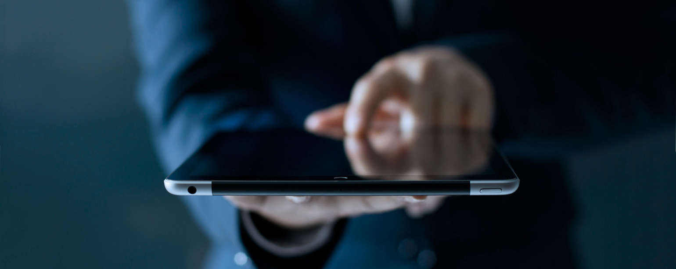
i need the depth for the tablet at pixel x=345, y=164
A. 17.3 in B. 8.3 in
B.
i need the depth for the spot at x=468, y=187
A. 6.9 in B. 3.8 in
A.
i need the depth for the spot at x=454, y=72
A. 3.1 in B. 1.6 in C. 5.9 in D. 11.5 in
D.
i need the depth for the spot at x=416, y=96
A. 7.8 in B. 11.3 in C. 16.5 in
B.
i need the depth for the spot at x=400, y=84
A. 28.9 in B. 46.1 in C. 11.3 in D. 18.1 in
C.
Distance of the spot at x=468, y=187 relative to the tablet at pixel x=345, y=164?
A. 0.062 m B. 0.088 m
A.
